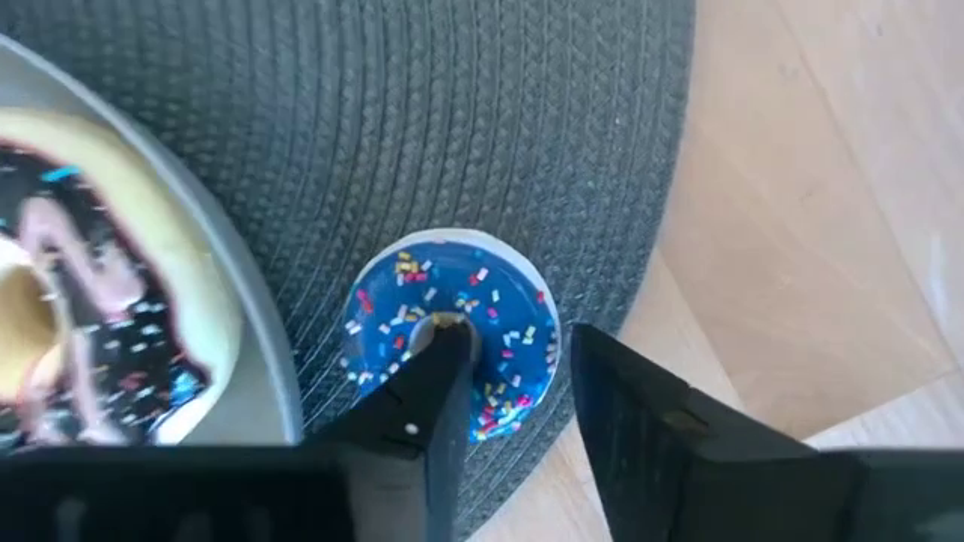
the move, not forward, that aims the claw at the chocolate donut located at x=122, y=330? Measure in inches. Just the number. Count right and down as positive.
=> (-3, -1)
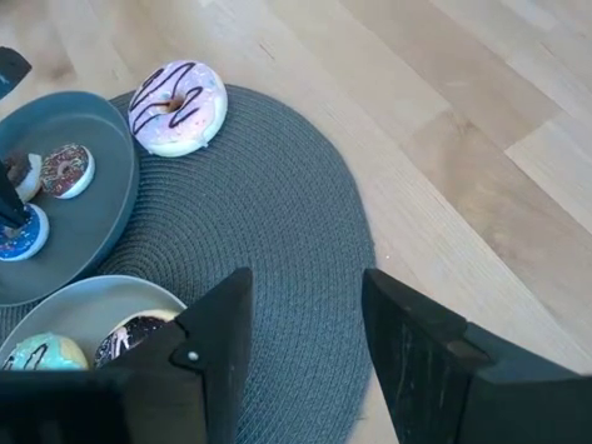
the move, not forward, that aims the claw at the pink-iced donut located at x=179, y=101? Measure in inches. Just the number. Use signs: + is right and down.
=> (-3, -1)
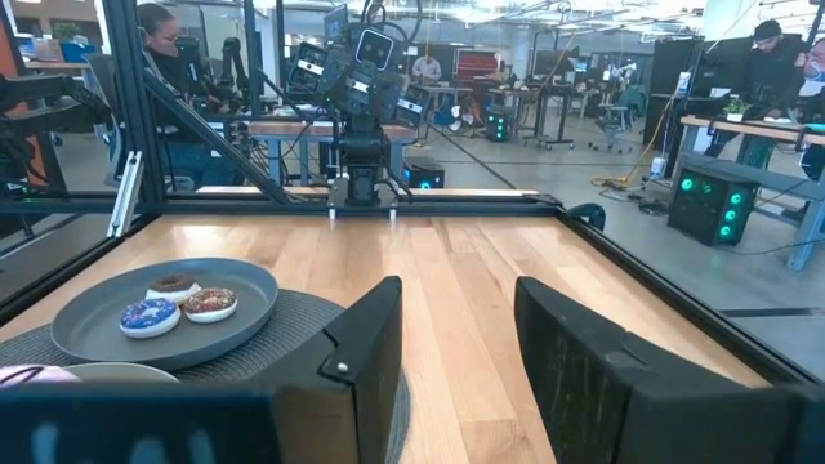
the move, not forward, that aims the claw at the blue-purple sprinkled mini donut? Measure in inches. Just the number. Use signs: + is right and down.
=> (-10, 6)
